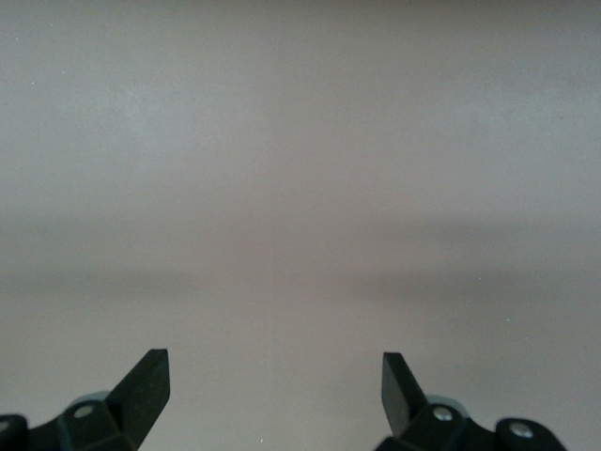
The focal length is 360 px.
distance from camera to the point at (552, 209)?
19.8 inches

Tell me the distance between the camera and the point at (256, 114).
19.3 inches

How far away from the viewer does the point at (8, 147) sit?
20.0 inches

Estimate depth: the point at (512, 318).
21.0 inches

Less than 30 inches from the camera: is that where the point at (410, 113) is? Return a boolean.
true

